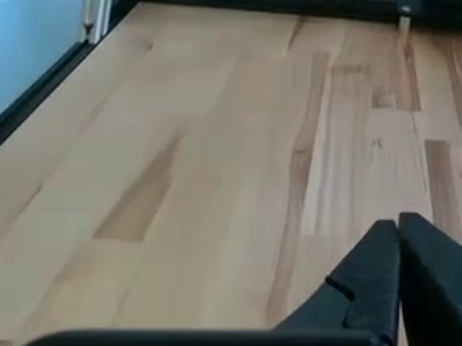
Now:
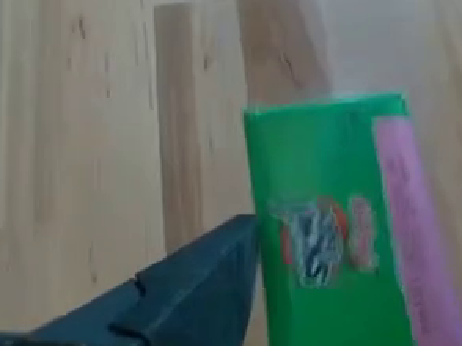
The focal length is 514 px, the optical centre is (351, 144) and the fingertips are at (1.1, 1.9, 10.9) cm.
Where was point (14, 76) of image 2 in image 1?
[337, 159]
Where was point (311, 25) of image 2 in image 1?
out of view
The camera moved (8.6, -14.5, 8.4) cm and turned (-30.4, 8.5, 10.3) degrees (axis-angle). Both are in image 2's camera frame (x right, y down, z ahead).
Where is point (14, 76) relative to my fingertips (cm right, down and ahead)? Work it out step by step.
Same point in image 1: (337, 159)
Lens distortion: small
With the camera's turn undone = (337, 159) rotated by (30.4, -8.5, -10.3) degrees = (227, -128)
Parallax in x = 227 - 14 = 213 px
Pixels from centre = 227 - 351 = -124 px
Depth = (focal length * move right - pixels from centre * move ahead) / parallax = (514 * 8.6 - (-124) * 8.4) / 213 = (4420.4 - (-1041.6)) / 213 = 5462 / 213 = 25.6 cm
Right of the camera ~ -17.0 cm
Down from the camera ~ -3.4 cm
From the fingertips = (right, down, depth) - fingertips = (-17.0, -3.4, 25.6) - (1.1, 1.9, 10.9) = (-18.1, -5.3, 14.7) cm
Between the fingers? no
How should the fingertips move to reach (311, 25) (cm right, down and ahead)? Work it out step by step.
Same point in image 1: out of view, so can't triangulate
Estimated depth ~ 27.8 cm
Right of the camera = (x - centre x) * depth / focal length = (311 - 351) * 27.8 / 514 = -2.2 cm
Down from the camera = (y - centre y) * depth / focal length = (25 - 144) * 27.8 / 514 = -6.4 cm
From the fingertips = (right, down, depth) - fingertips = (-2.2, -6.4, 27.8) - (1.1, 1.9, 10.9) = (-3.3, -8.3, 16.9) cm
Between the fingers? no
